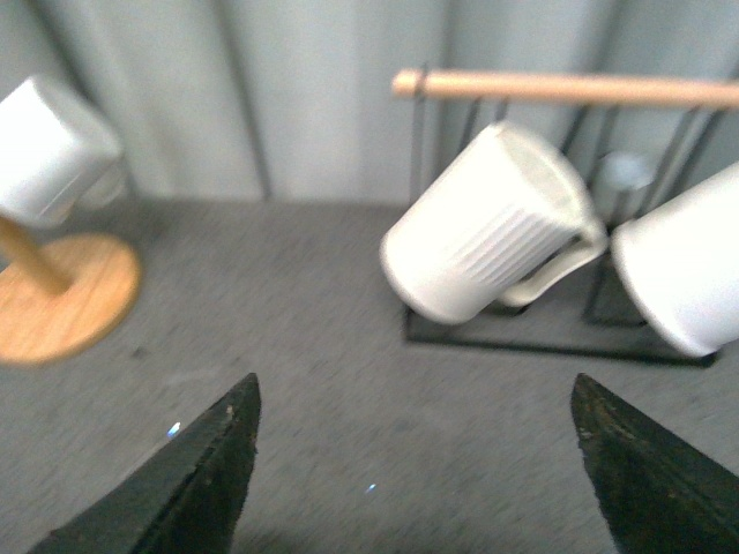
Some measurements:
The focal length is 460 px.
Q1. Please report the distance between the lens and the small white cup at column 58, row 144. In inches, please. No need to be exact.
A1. 11 in

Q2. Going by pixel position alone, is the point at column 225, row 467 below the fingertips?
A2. Yes

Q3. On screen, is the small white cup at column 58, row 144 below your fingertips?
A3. No

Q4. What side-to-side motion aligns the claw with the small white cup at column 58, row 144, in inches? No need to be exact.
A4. Left 8 in

